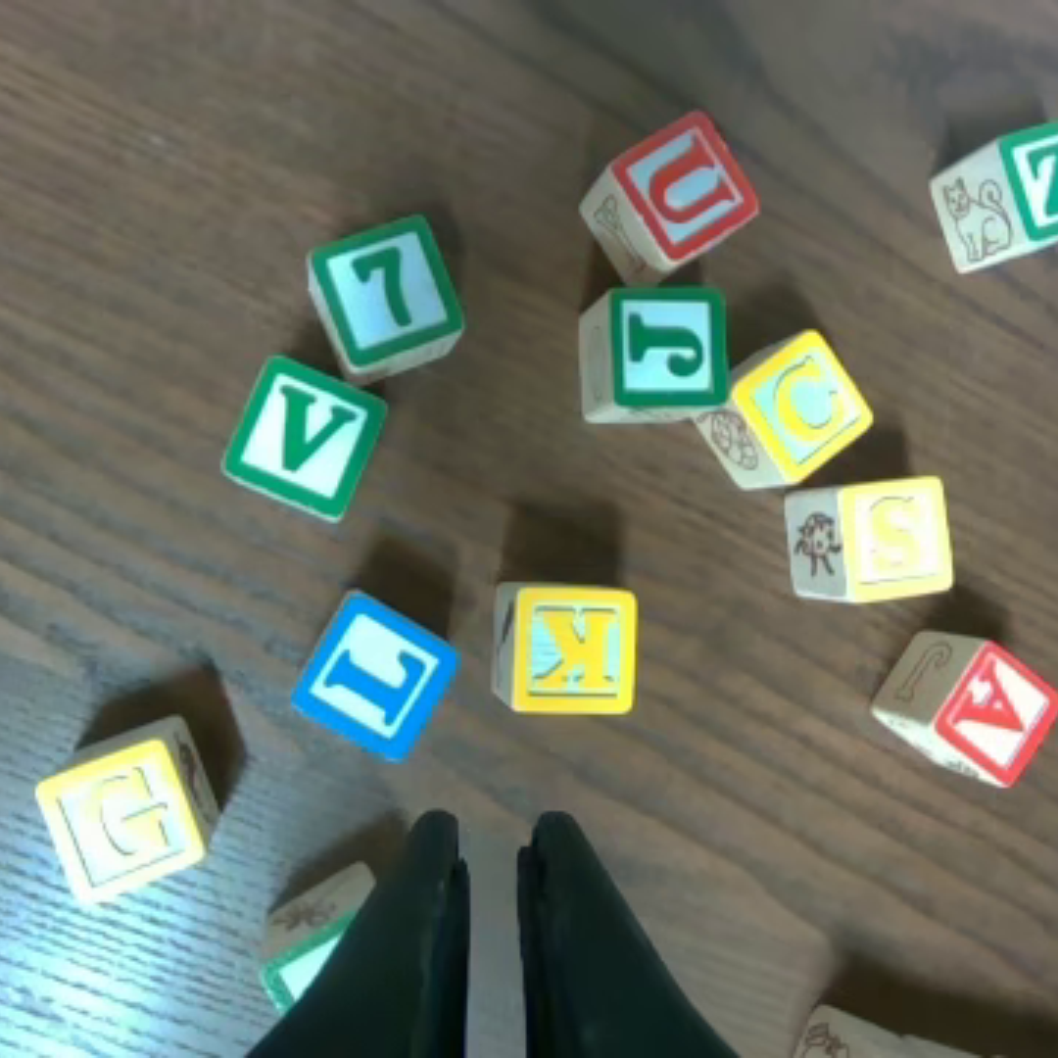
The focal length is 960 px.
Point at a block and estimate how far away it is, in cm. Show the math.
Location: (671, 201)
Endpoints: (601, 243), (732, 159)
Size in the image = sqrt((732 - 601)^2 + (243 - 159)^2) = 156 px
Real size ≈ 3.9 cm
Depth = focal length * real size / size in the image = 960 * 3.9 / 156 = 24.0 cm
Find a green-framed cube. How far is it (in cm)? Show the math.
Location: (383, 295)
Endpoints: (324, 323), (451, 276)
Size in the image = sqrt((451 - 324)^2 + (323 - 276)^2) = 135 px
Real size ≈ 3.2 cm
Depth = focal length * real size / size in the image = 960 * 3.2 / 135 = 22.8 cm
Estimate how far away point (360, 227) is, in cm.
25.3
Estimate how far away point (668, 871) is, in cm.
26.5
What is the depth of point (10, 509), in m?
0.238
